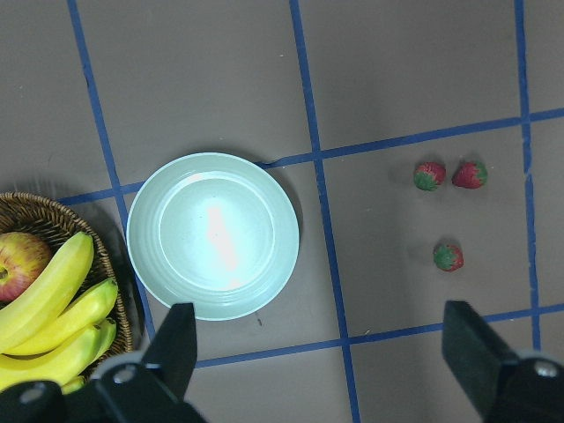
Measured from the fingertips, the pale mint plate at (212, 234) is 342 millimetres away.
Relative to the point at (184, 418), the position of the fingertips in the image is higher.
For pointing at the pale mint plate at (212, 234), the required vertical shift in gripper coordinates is down.
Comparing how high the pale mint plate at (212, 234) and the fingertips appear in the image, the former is higher.
